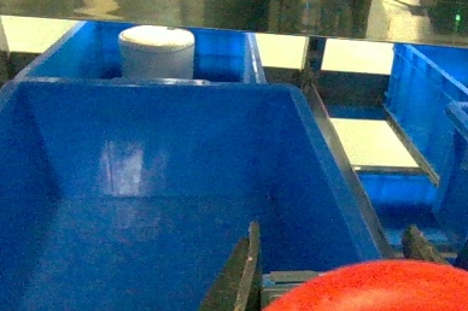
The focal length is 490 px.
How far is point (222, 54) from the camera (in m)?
1.03
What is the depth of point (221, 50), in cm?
102.7
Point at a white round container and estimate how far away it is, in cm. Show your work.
Position in the image: (153, 52)
Edges: (121, 52), (193, 52)
Apparent size = 193 − 121 = 72 px
Real size ≈ 13.3 cm
Depth = focal length × real size / apparent size = 490 × 13.3 / 72 = 90.5 cm
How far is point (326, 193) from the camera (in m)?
0.45
